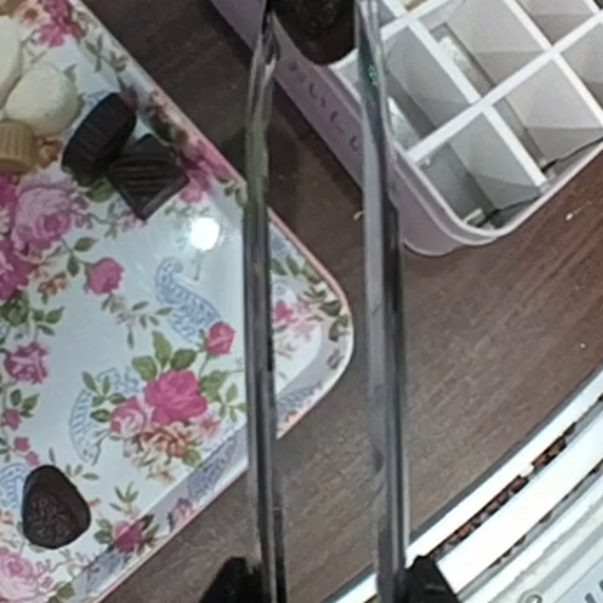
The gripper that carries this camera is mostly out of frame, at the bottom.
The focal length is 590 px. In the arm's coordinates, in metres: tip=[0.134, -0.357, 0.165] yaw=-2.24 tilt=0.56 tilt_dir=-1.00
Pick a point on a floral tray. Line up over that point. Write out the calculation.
Floral tray: at (183, 368)
Where the gripper would land: (254, 440)
Offset right in the image ~ -0.031 m
Offset up in the image ~ 0.031 m
Image right, in the arm's axes = (cos(yaw), sin(yaw)) = (cos(-2.24), sin(-2.24)) = (-0.620, -0.784)
Image up, in the arm's axes = (-sin(yaw), cos(yaw)) = (0.784, -0.620)
Move = offset right * image right + offset up * image up = -0.031 * (-0.620, -0.784) + 0.031 * (0.784, -0.620) = (0.044, 0.005) m
Target = tip + move = (0.134, -0.357) + (0.044, 0.005) = (0.178, -0.352) m
Length of the move = sqrt(0.044**2 + 0.005**2) = 0.044 m
Lined up before moving (within 0.02 m)? 0.044 >= 0.02, so no
